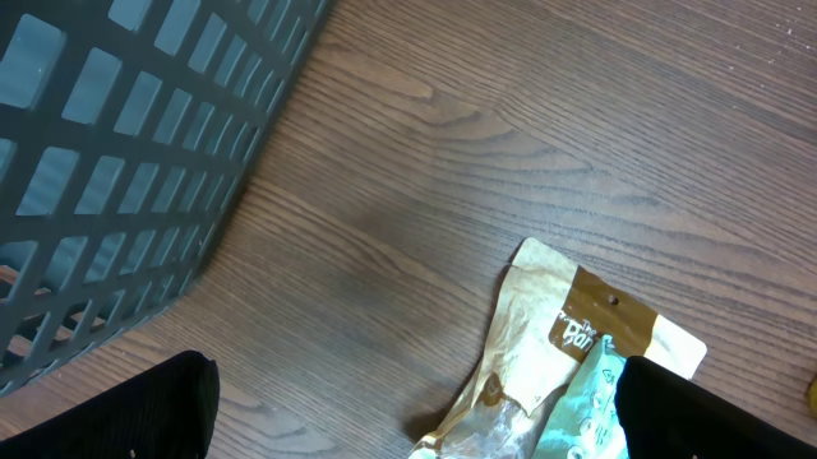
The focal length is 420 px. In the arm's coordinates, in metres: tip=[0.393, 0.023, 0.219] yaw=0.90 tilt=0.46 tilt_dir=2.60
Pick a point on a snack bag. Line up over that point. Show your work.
Snack bag: at (559, 307)
Going straight down, the gripper lands at: (428, 275)
Error right in the image ≈ 0.092 m
Error up in the image ≈ -0.020 m
Image right, in the arm's axes = (cos(yaw), sin(yaw)) = (cos(0.90), sin(0.90)) = (0.622, 0.783)
Image up, in the arm's axes = (-sin(yaw), cos(yaw)) = (-0.783, 0.622)
Move = error right × image right + error up × image up = 0.092 × (0.622, 0.783) + (-0.020) × (-0.783, 0.622) = (0.073, 0.060) m
Goal = tip + move = (0.393, 0.023) + (0.073, 0.060) = (0.466, 0.083) m
Distance to move = √(0.073² + 0.060²) = 0.094 m
Lined up already (within 0.02 m)? 0.094 ≥ 0.02, so no
